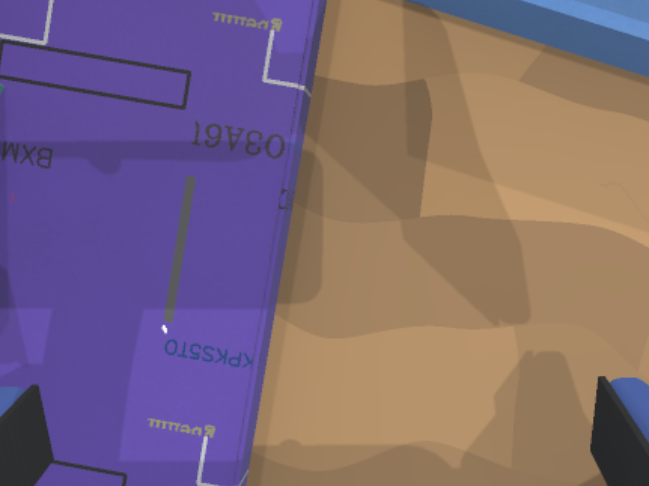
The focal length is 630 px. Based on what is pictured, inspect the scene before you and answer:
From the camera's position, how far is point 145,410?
12.4cm

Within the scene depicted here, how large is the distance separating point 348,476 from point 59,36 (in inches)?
4.06

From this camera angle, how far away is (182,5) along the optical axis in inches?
4.70

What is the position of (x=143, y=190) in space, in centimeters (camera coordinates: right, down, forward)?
(-3.4, -1.0, 12.2)

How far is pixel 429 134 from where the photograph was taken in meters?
0.124

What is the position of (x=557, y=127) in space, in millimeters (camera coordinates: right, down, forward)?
(47, -23, 121)

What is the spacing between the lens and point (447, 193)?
0.409 feet

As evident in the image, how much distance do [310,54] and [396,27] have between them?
0.019m

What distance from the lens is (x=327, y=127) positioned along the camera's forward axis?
12.7 cm

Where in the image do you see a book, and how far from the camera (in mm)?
[115,194], 123 mm

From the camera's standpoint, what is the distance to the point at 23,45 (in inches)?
4.87

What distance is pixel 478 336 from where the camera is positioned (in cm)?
12.5

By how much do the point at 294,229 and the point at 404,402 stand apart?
4.2cm

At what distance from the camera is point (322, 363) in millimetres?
130
